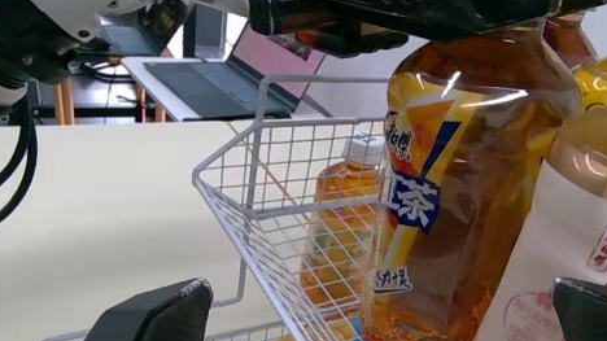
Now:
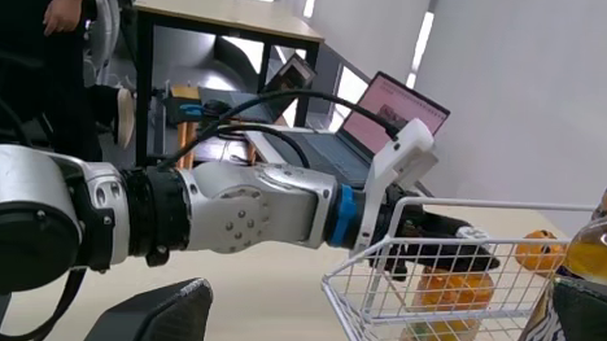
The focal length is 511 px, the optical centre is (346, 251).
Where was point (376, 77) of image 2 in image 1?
out of view
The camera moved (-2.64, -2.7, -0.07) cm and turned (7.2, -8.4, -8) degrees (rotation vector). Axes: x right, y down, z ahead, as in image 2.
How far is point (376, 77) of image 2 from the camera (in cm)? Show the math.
Match in image 1: out of view, so can't triangulate
Depth ≈ 140.2 cm
